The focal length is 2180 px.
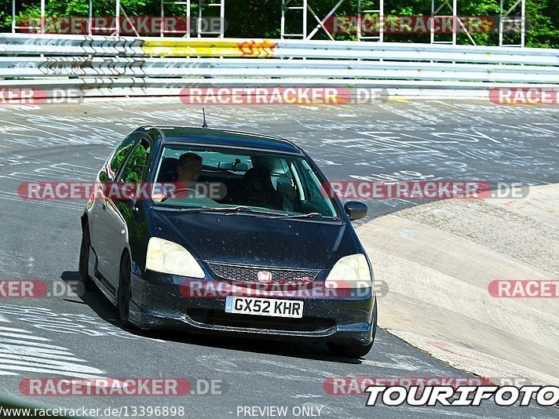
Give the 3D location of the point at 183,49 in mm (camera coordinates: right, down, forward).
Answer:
(-2056, -3415, 46594)

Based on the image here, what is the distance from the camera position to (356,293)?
585 inches

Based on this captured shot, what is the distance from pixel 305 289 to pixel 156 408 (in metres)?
3.35

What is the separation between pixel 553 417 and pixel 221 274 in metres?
2.37

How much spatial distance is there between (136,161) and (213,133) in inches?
26.5

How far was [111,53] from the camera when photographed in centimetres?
4353

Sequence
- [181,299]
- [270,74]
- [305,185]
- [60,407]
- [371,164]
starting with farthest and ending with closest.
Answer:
[270,74] → [371,164] → [305,185] → [181,299] → [60,407]

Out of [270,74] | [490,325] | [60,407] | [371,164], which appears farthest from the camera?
[270,74]

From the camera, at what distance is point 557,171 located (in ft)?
127

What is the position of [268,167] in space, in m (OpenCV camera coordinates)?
(-0.09, -0.33, 16.97)

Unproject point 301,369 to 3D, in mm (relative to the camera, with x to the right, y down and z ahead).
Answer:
(138, 1030, 13984)

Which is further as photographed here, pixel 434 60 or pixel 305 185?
pixel 434 60

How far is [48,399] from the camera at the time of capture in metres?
11.2

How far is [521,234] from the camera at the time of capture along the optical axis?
30750 mm

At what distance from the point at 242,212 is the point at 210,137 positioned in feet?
4.64

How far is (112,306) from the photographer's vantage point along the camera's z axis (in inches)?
665

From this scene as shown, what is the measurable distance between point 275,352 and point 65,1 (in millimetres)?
61489

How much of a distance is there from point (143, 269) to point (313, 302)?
3.79 feet

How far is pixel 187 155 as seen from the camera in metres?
16.7

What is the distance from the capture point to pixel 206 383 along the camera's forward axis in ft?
41.4

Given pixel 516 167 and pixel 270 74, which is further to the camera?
pixel 270 74

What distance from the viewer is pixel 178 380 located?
41.4 feet
